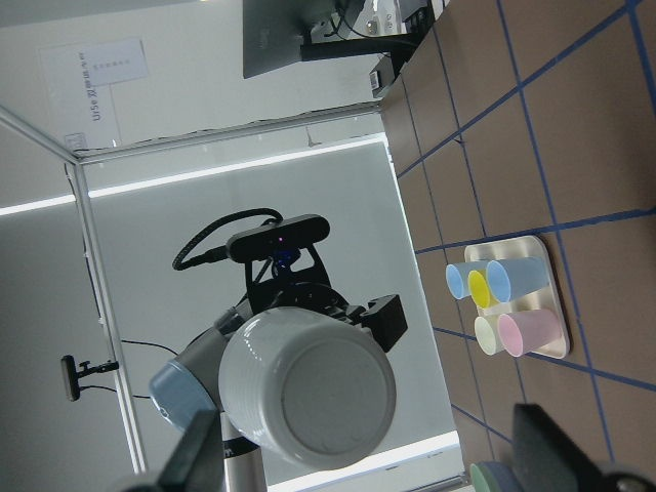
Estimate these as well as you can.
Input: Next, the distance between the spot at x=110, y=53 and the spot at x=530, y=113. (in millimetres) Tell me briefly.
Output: distance from the spot at x=110, y=53 to the spot at x=530, y=113 is roughly 2559 mm
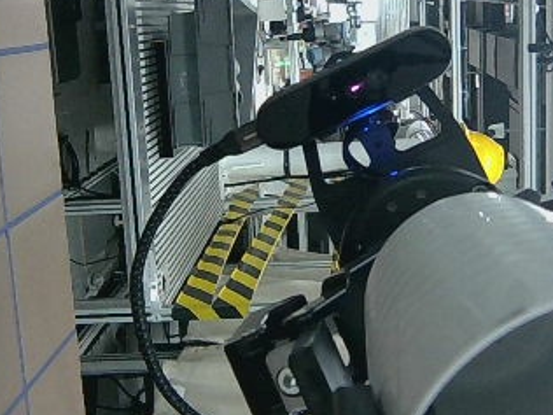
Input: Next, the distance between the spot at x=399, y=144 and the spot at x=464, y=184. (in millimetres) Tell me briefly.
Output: distance from the spot at x=399, y=144 to the spot at x=464, y=184 is roughly 48 mm
